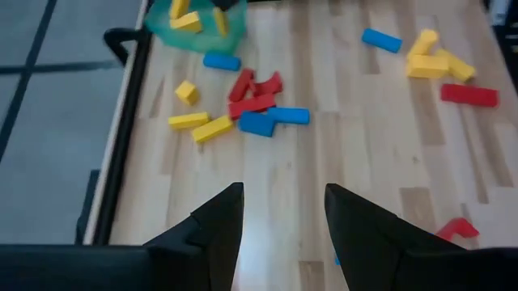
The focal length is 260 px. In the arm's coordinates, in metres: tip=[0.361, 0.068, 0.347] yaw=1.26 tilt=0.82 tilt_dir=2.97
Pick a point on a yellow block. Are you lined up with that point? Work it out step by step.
Yellow block: at (218, 126)
Where the gripper would land, going straight down: (302, 254)
Gap right in the image ≈ -0.136 m
Gap up in the image ≈ 0.219 m
Image right, in the arm's axes = (cos(yaw), sin(yaw)) = (cos(1.26), sin(1.26)) = (0.306, 0.952)
Image up, in the arm's axes = (-sin(yaw), cos(yaw)) = (-0.952, 0.306)
Move = gap right · image right + gap up · image up = -0.136 · (0.306, 0.952) + 0.219 · (-0.952, 0.306) = (-0.250, -0.062) m
Goal = tip + move = (0.361, 0.068) + (-0.250, -0.062) = (0.111, 0.006) m
Distance to move = √((-0.250)² + (-0.062)²) = 0.258 m
Lined up (within 0.02 m)? 0.258 ≥ 0.02, so no
